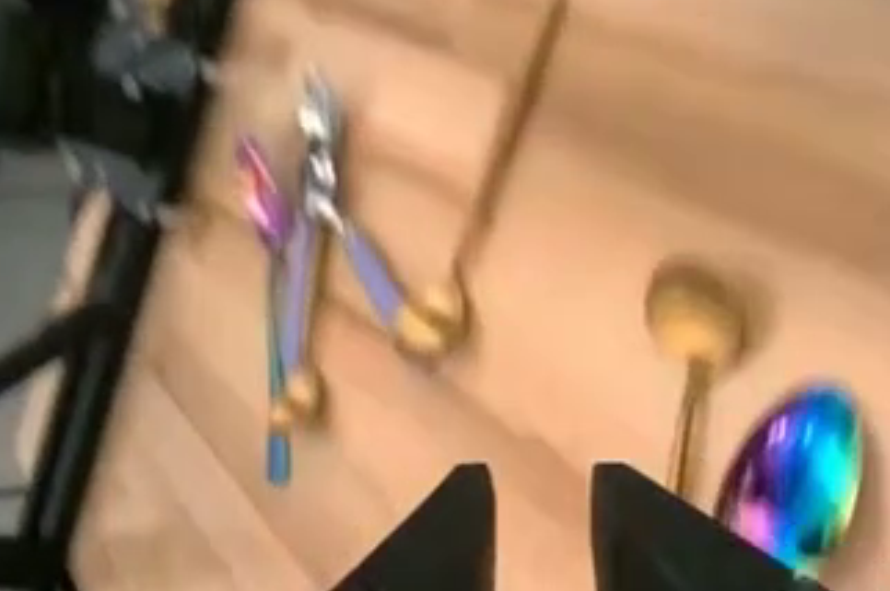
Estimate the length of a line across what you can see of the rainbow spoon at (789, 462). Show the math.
True size ≈ 3.9 cm
Edge pixels: (747, 436), (855, 504)
Apparent size = √((855 − 747)² + (504 − 436)²) = 128 px
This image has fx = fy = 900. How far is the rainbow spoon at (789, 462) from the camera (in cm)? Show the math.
Depth = focal length × true size ÷ apparent size = 900 × 3.9 ÷ 128 = 27.4 cm
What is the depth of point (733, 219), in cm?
31.9
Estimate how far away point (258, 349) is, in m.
0.551
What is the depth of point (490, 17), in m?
0.432
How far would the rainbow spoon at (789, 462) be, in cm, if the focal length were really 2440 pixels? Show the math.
Depth = focal length × true size ÷ apparent size = 2440 × 3.9 ÷ 128 = 74.3 cm
